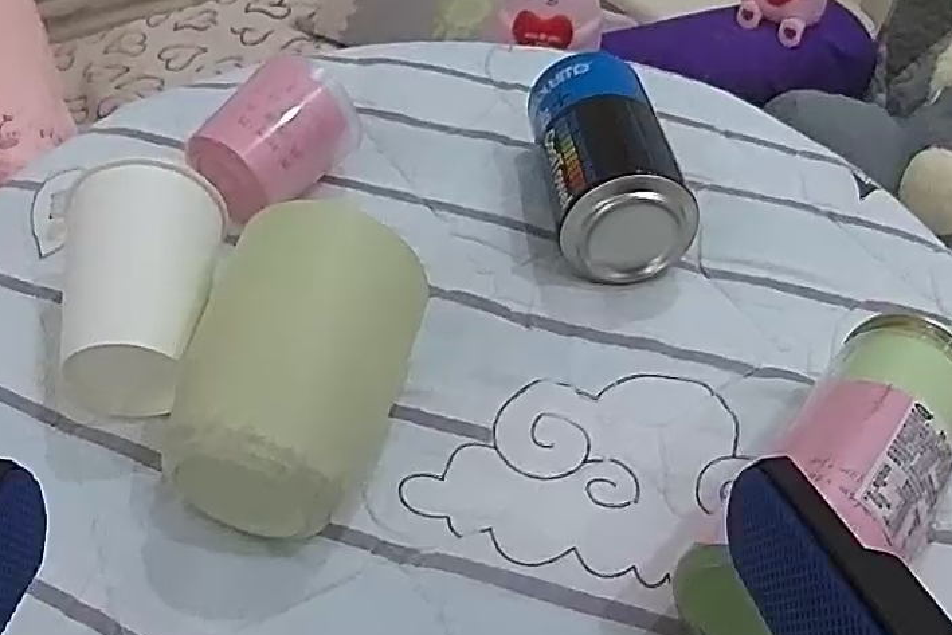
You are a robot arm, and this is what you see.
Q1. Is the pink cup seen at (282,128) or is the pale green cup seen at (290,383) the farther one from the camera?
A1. It would be the pink cup.

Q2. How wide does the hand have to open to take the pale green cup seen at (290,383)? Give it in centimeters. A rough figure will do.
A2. Somewhere near 7 cm.

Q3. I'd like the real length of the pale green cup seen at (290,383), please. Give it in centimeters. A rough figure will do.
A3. Best guess, 12 cm.

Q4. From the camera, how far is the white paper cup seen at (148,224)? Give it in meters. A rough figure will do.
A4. Maybe 0.31 m.

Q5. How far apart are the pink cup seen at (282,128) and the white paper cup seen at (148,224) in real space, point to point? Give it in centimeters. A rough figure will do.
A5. About 10 cm, straight-line.

